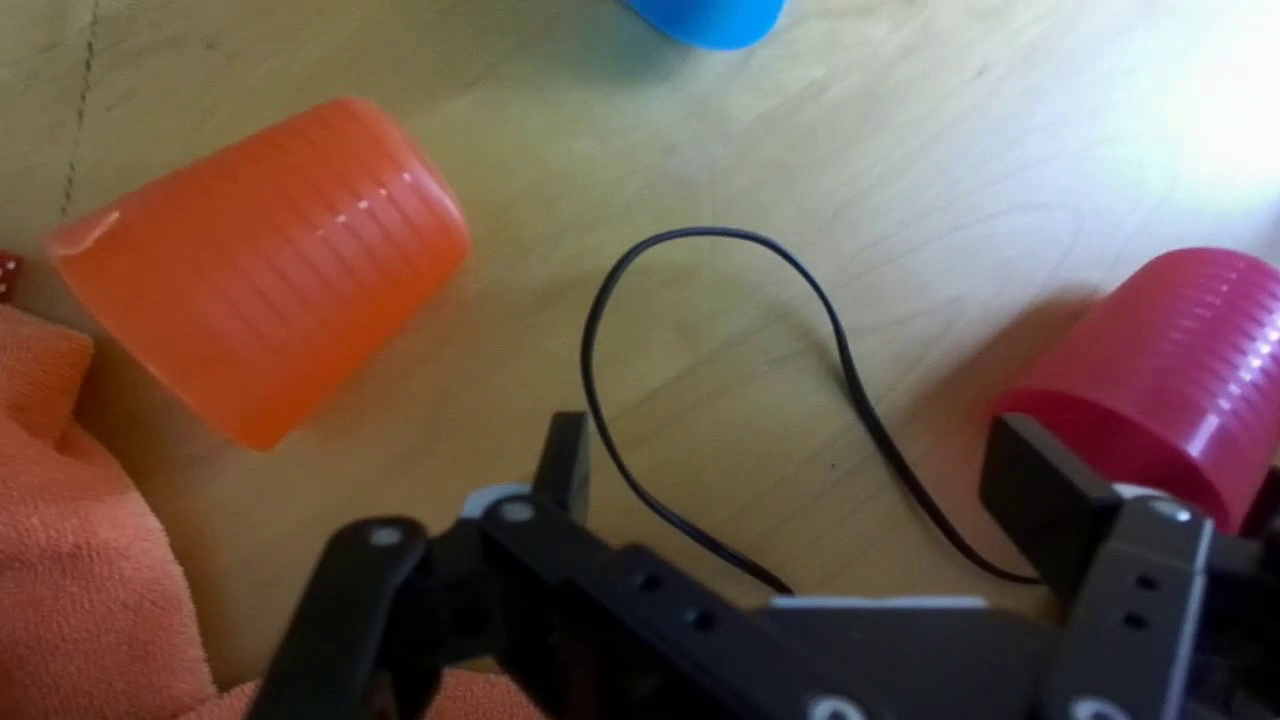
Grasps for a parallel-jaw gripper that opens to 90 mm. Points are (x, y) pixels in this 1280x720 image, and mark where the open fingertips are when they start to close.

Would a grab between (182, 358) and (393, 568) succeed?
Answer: No

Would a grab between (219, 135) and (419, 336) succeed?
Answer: Yes

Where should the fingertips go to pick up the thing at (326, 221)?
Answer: [[145, 178], [352, 401]]

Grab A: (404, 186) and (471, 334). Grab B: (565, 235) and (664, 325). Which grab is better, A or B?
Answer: B

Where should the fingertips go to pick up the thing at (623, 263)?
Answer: [[597, 241], [651, 302]]

